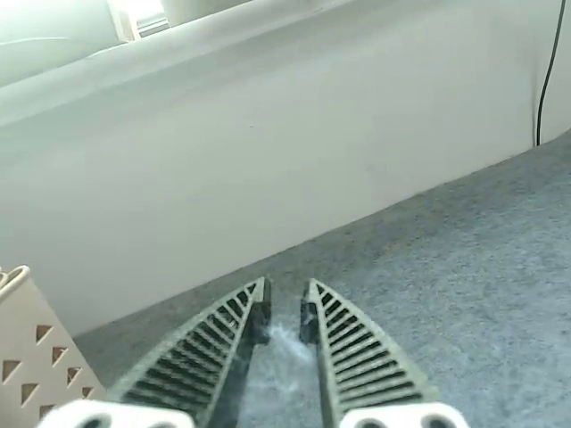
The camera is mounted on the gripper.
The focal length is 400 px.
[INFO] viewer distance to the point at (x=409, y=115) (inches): 19
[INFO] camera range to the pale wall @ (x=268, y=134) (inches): 18
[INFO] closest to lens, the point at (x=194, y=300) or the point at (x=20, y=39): point at (x=20, y=39)
